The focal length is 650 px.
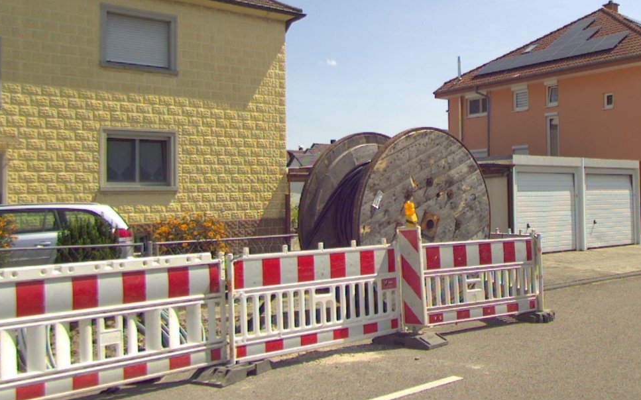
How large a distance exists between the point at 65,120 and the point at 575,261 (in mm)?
12006

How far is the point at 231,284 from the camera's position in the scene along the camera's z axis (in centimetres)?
631

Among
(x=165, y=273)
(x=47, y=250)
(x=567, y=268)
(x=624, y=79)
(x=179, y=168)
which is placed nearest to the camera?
(x=165, y=273)

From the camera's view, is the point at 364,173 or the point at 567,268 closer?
the point at 364,173

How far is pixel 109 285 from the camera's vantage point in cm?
567

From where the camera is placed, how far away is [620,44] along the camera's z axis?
86.1ft

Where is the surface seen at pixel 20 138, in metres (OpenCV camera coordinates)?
(-6.61, -1.32, 15.06)

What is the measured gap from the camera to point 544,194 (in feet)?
55.7

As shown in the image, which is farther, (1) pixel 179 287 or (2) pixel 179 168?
(2) pixel 179 168

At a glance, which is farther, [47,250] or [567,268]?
[567,268]

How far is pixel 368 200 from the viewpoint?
7.80m

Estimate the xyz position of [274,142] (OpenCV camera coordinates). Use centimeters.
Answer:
(-128, -158, 1866)

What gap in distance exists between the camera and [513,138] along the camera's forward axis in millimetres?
31219

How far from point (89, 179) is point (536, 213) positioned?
1116cm

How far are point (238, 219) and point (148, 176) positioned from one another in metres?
2.63

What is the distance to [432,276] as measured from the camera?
7.50 meters

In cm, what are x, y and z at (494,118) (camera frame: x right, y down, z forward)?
(877, -392, 3215)

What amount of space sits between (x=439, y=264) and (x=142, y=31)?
1189cm

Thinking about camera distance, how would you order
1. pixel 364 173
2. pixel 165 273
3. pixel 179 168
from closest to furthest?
pixel 165 273 → pixel 364 173 → pixel 179 168

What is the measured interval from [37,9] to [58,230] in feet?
25.6

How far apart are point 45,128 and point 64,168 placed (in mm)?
970

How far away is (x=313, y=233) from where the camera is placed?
897cm

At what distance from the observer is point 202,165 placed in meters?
17.5
